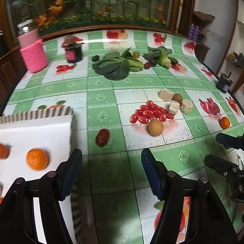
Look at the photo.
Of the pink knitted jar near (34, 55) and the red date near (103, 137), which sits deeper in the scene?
The pink knitted jar, by depth.
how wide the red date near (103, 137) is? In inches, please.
That'd be about 0.8 in.
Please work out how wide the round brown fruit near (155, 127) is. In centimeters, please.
Probably around 2.7 cm.
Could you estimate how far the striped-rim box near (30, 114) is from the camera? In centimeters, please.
17.4 cm or so.
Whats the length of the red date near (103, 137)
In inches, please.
I'd say 1.1 in.
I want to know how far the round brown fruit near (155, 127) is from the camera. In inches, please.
Close to 7.0 in.
